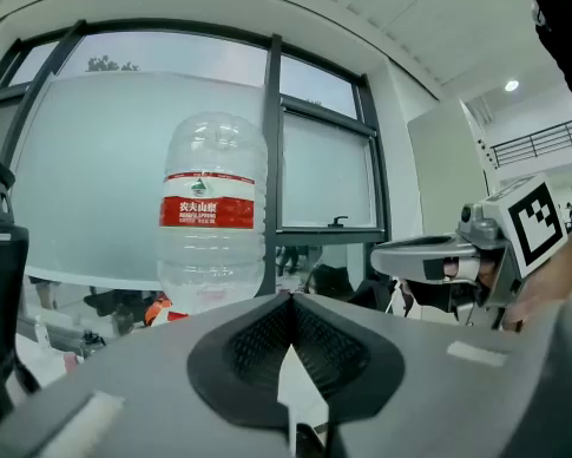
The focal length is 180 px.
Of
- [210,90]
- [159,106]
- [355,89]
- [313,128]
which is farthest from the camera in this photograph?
[355,89]

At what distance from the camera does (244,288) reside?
0.339m

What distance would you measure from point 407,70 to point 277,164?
1.914 meters

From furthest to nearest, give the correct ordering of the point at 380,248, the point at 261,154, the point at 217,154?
the point at 261,154, the point at 217,154, the point at 380,248

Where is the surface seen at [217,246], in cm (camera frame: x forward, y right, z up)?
(29.5, -11.7, -3.0)

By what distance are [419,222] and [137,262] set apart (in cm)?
160.0

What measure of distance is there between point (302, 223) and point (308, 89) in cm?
100.7

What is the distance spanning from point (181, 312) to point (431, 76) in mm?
2921

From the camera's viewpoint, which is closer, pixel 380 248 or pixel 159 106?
pixel 380 248

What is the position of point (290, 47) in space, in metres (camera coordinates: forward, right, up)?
(1.012, 0.035, 1.439)

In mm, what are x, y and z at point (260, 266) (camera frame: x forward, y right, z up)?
(377, -55, -80)

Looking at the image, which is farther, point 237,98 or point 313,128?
point 313,128

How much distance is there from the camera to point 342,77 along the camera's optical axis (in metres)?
1.234

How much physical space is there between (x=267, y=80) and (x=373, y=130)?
89.8cm

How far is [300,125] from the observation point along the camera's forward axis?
101.1cm

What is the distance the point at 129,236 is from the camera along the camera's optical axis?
26.67 inches

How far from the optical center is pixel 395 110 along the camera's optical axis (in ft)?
3.526

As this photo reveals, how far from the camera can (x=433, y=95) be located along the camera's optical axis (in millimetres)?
1486

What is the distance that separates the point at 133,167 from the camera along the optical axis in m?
0.674

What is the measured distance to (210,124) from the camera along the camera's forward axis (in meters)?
0.298

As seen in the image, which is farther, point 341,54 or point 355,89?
point 355,89

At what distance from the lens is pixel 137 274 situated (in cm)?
69.3

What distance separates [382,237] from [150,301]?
57.88 inches
